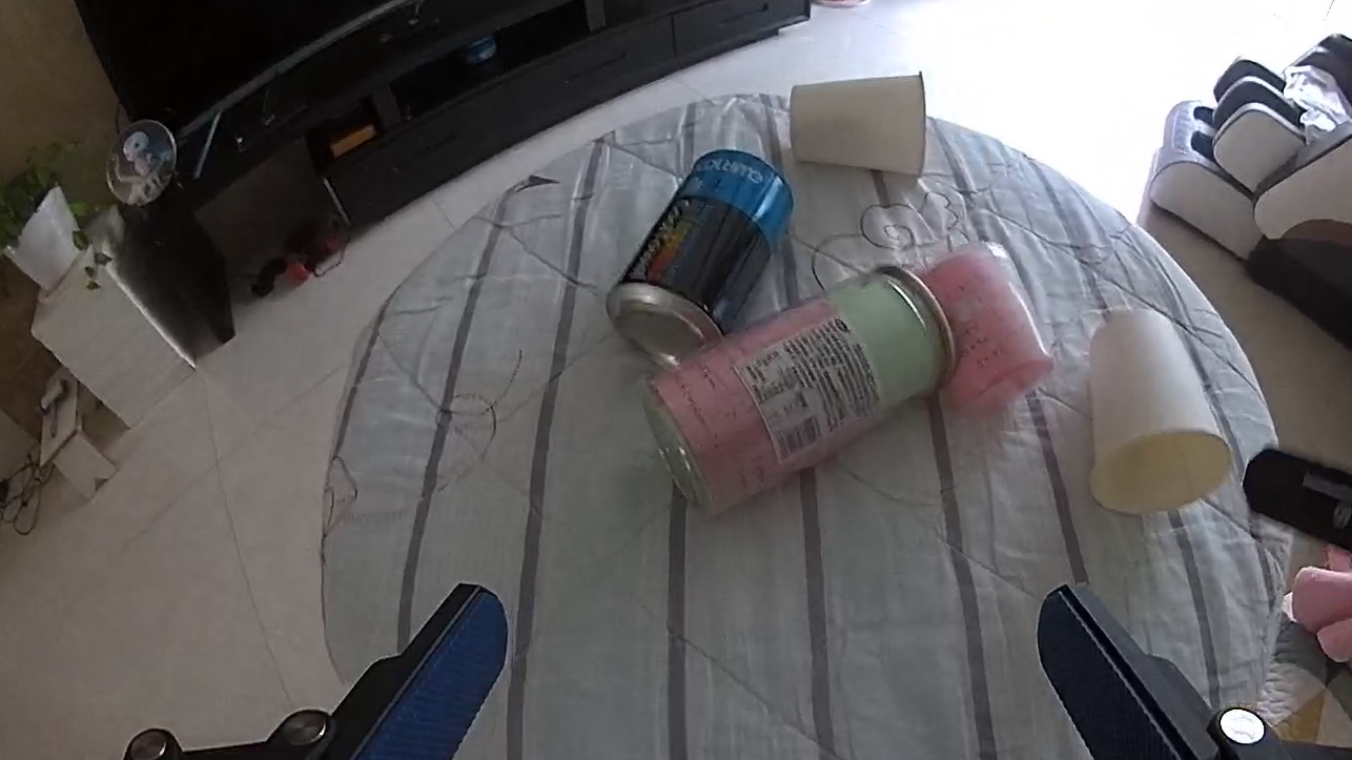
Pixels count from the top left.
(1) Was the camera aimed too far right to have the white paper cup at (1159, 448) centred?
A. yes
B. no
Solution: B
(2) Starting from the centre of the picture, which direction leads toward the white paper cup, right or left?
A. left
B. right
Solution: B
